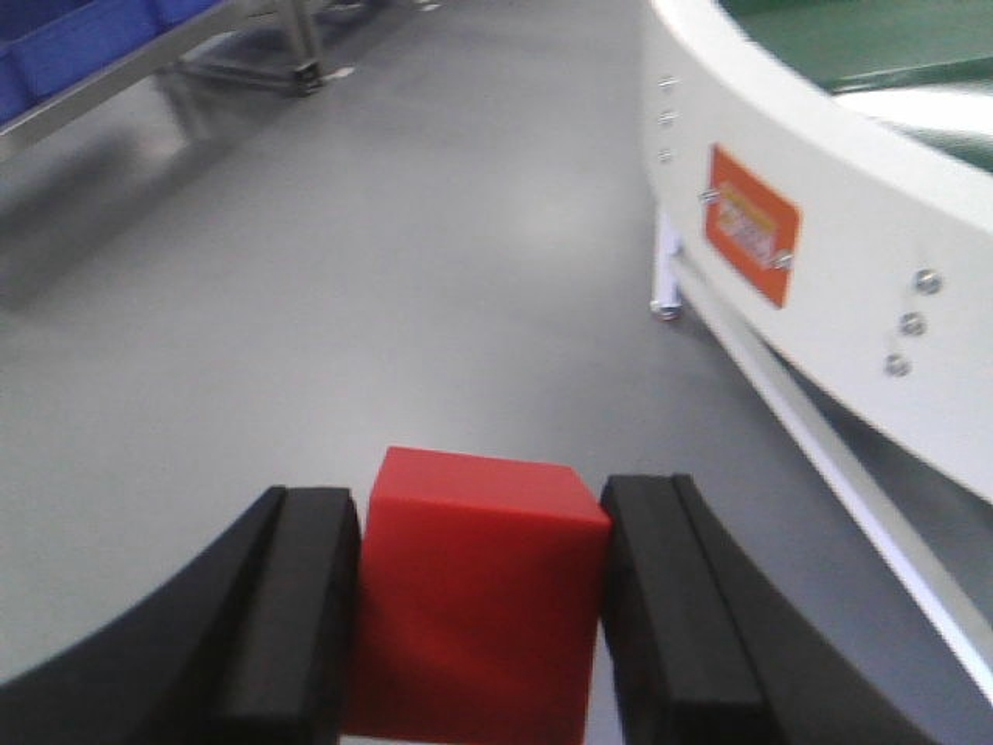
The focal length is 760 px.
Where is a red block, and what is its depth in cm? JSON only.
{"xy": [484, 550], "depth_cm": 11.0}
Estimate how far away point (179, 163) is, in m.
2.36
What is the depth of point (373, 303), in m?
1.78
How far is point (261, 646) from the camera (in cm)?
8.5
